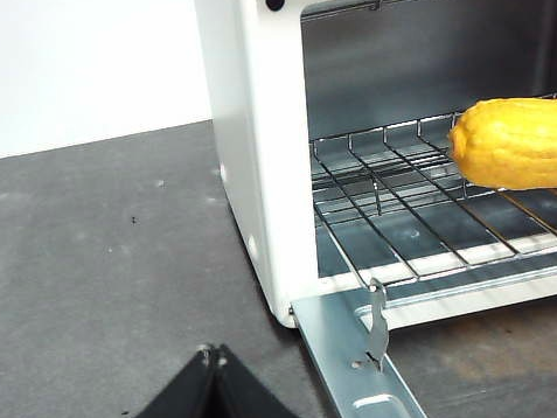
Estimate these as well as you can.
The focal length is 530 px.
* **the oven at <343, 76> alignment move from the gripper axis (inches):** 4.1 to the right, then 2.2 up
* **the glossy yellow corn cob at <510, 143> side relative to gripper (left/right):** right
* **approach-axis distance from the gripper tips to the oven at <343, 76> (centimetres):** 35.5
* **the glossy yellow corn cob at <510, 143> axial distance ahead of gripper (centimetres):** 15.2
